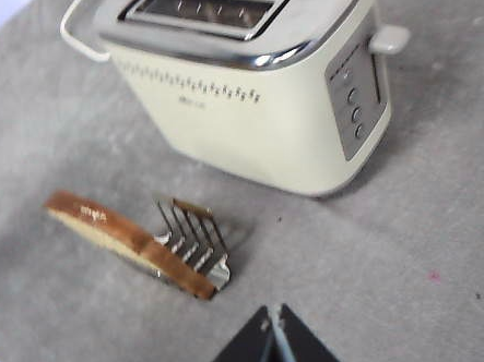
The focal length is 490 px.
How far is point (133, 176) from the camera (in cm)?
59.3
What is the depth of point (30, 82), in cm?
78.7
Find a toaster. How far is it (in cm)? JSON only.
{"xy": [251, 61], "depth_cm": 35.8}
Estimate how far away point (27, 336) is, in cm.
49.7
